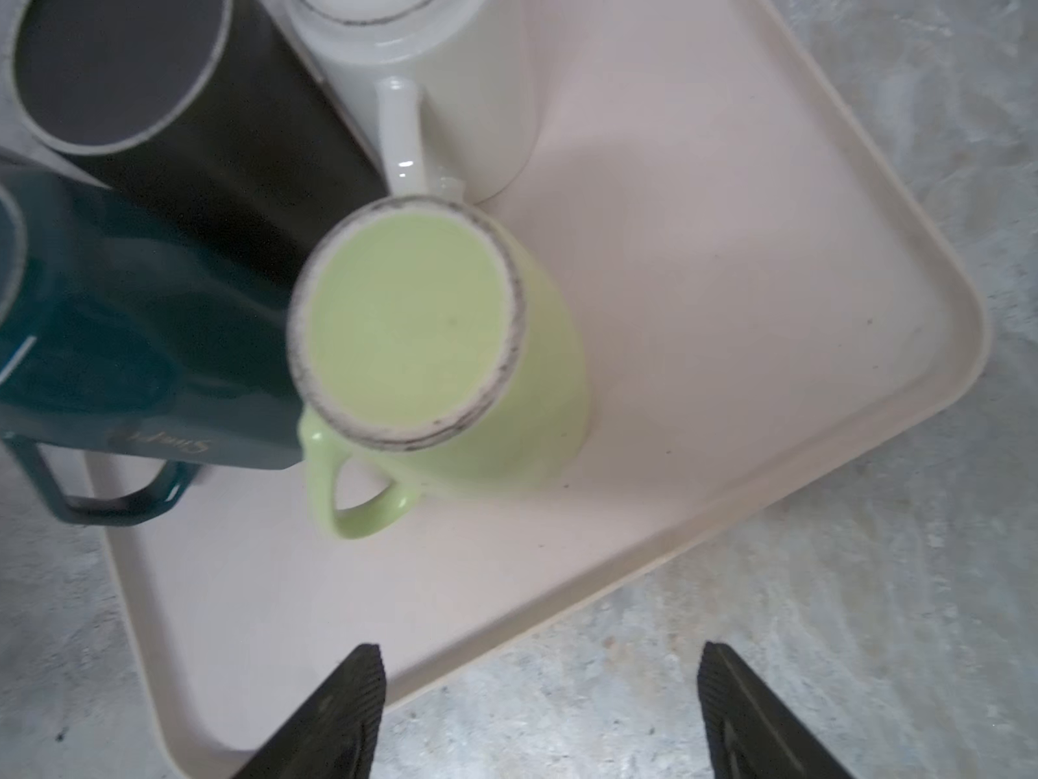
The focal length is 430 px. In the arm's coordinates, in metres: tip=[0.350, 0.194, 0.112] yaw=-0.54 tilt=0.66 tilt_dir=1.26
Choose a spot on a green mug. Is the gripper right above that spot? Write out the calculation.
Green mug: pixel (433, 336)
Where the gripper would land: (570, 588)
Error right in the image ≈ -0.021 m
Error up in the image ≈ 0.069 m
Image right, in the arm's axes = (cos(yaw), sin(yaw)) = (cos(-0.54), sin(-0.54)) = (0.858, -0.514)
Image up, in the arm's axes = (-sin(yaw), cos(yaw)) = (0.514, 0.858)
Move = error right * image right + error up * image up = -0.021 * (0.858, -0.514) + 0.069 * (0.514, 0.858) = (0.017, 0.070) m
Goal = tip + move = (0.350, 0.194) + (0.017, 0.070) = (0.367, 0.264) m
Distance to move = sqrt(0.017^2 + 0.070^2) = 0.072 m
Lined up (within 0.02 m)? 0.072 >= 0.02, so no
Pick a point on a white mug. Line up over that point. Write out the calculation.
White mug: pixel (425, 66)
Where the gripper would land: (570, 588)
Error right in the image ≈ -0.039 m
Error up in the image ≈ 0.167 m
Image right, in the arm's axes = (cos(yaw), sin(yaw)) = (cos(-0.54), sin(-0.54)) = (0.858, -0.514)
Image up, in the arm's axes = (-sin(yaw), cos(yaw)) = (0.514, 0.858)
Move = error right * image right + error up * image up = -0.039 * (0.858, -0.514) + 0.167 * (0.514, 0.858) = (0.052, 0.163) m
Goal = tip + move = (0.350, 0.194) + (0.052, 0.163) = (0.402, 0.357) m
Distance to move = sqrt(0.052^2 + 0.163^2) = 0.171 m
Already lined up (within 0.02 m)? 0.171 >= 0.02, so no
